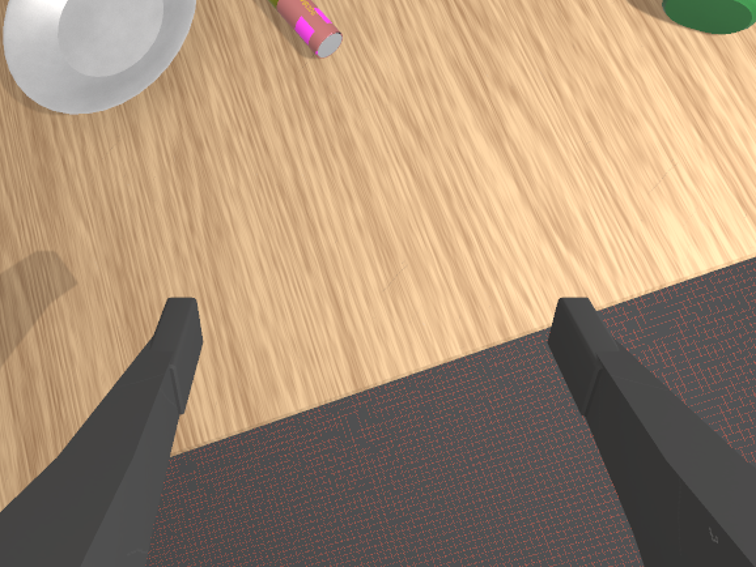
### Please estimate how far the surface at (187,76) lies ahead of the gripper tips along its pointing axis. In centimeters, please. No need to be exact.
I'd say 29 cm.

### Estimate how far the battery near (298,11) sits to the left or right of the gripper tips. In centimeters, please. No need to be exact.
It's 3 cm left.

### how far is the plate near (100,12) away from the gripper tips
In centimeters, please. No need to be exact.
About 38 cm straight-line.

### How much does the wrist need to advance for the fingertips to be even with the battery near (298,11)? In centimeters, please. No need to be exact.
Around 28 cm to go.

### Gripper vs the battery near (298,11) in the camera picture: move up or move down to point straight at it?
It's up.

